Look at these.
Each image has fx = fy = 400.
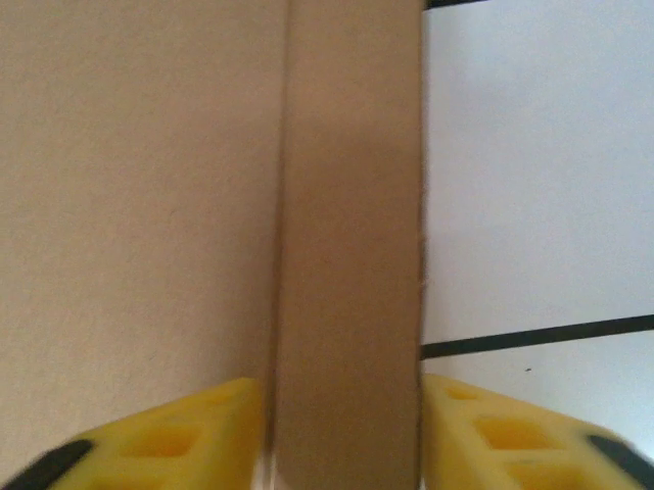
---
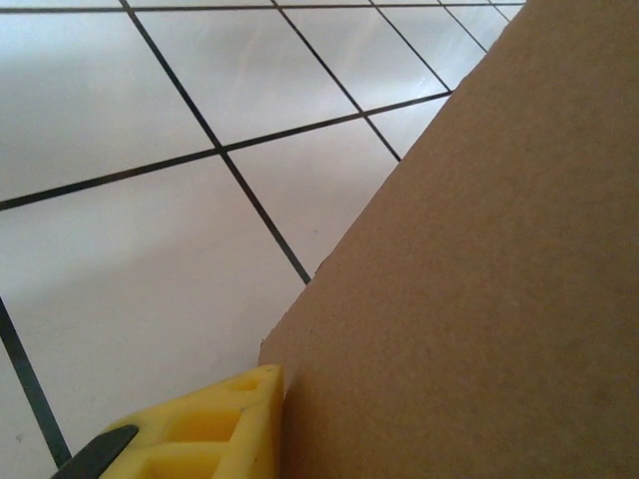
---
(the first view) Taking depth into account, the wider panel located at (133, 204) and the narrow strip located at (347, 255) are 0.063 m apart.
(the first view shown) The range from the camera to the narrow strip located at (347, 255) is 0.105 m.
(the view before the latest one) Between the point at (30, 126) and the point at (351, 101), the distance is 0.096 m.
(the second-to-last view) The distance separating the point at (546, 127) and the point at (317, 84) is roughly 0.066 m.
